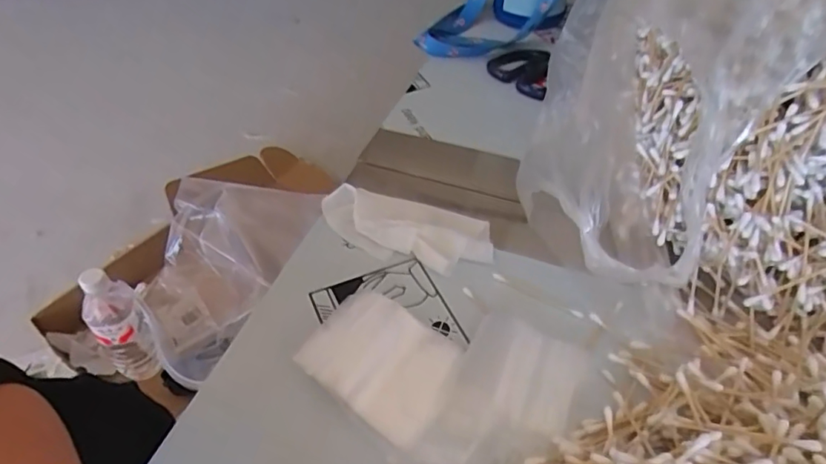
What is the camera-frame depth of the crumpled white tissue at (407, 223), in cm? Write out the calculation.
Edge pixels: (321, 210), (492, 255)
Physical size across the view ≈ 14.5 cm
Size in pixels = √((492 − 321)² + (255 − 210)²) = 177 px
Focal length ≈ 530 px
Distance = focal length × physical size ÷ size in pixels = 530 × 14.5 ÷ 177 = 43.4 cm
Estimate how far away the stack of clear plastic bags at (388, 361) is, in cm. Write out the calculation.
Edge pixels: (324, 322), (439, 411)
Physical size across the view ≈ 9.5 cm
Size in pixels = √((439 − 324)² + (411 − 322)²) = 145 px
Distance = focal length × physical size ÷ size in pixels = 530 × 9.5 ÷ 145 = 34.7 cm
